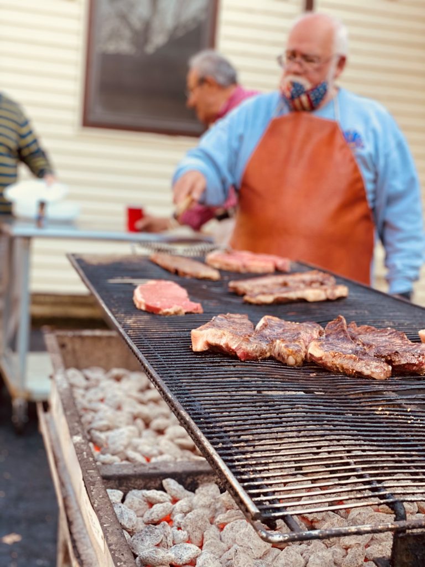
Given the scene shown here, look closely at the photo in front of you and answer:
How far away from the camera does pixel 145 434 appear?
3.18 meters

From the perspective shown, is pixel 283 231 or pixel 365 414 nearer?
pixel 365 414

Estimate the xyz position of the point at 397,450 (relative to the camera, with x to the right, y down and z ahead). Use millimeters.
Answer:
(442, 399, 1603)

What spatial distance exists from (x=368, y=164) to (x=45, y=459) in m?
3.27

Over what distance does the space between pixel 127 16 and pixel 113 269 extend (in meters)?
5.76

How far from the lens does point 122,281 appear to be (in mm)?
3123

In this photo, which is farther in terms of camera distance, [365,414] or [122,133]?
[122,133]

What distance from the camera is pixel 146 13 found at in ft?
27.1

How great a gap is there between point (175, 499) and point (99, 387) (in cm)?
146

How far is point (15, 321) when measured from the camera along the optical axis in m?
6.07

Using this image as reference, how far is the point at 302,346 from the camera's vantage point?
7.23 feet

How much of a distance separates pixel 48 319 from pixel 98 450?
5946 mm

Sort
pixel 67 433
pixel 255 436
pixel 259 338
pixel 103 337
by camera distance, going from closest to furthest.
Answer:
pixel 255 436
pixel 259 338
pixel 67 433
pixel 103 337

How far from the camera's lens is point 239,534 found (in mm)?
2066

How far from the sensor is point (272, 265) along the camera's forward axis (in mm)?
3572

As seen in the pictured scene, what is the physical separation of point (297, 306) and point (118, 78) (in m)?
6.05

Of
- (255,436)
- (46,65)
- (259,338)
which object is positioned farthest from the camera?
(46,65)

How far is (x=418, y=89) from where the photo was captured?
909 cm

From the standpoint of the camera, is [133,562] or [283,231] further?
[283,231]

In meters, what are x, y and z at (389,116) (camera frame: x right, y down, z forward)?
(1.14, -1.08, 4.30)

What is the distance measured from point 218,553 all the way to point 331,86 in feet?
10.3

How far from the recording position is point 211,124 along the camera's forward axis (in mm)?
6355

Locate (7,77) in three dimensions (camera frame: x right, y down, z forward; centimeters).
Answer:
(-241, -242, 787)
